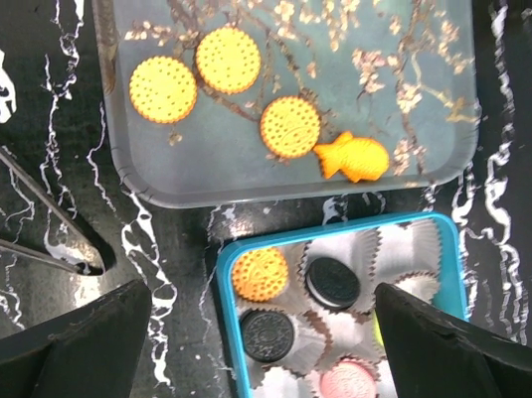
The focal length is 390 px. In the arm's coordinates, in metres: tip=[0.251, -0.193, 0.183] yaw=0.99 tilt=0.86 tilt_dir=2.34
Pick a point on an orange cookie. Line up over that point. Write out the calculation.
Orange cookie: at (260, 274)
Spot straight below the gripper: (222, 264)
Error right in the image ~ 0.034 m
Error up in the image ~ -0.011 m
Image right, in the arm's axes = (cos(yaw), sin(yaw)) = (cos(0.99), sin(0.99)) = (0.549, 0.836)
Image up, in the arm's axes = (-sin(yaw), cos(yaw)) = (-0.836, 0.549)
Move = error right * image right + error up * image up = 0.034 * (0.549, 0.836) + (-0.011) * (-0.836, 0.549) = (0.028, 0.022) m
Goal = tip + move = (0.251, -0.193) + (0.028, 0.022) = (0.279, -0.171) m
Distance to move = sqrt(0.028**2 + 0.022**2) = 0.036 m
Lined up already (within 0.02 m)? 0.036 >= 0.02, so no
